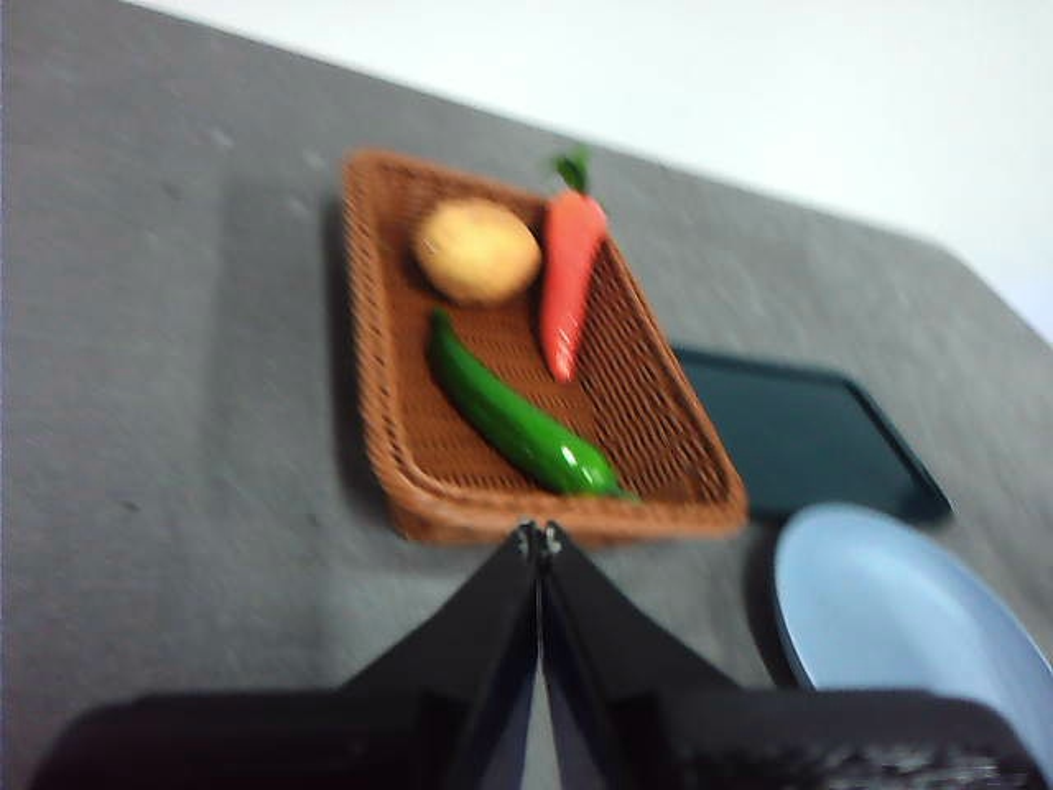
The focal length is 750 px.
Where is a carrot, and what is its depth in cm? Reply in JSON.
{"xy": [570, 280], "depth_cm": 48.0}
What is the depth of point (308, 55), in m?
0.67
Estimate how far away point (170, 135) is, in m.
0.49
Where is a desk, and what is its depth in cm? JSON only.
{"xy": [163, 412], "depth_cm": 34.1}
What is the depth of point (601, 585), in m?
0.10
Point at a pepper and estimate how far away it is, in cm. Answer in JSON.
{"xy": [519, 423], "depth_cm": 38.1}
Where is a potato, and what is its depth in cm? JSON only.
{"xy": [476, 250], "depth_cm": 44.1}
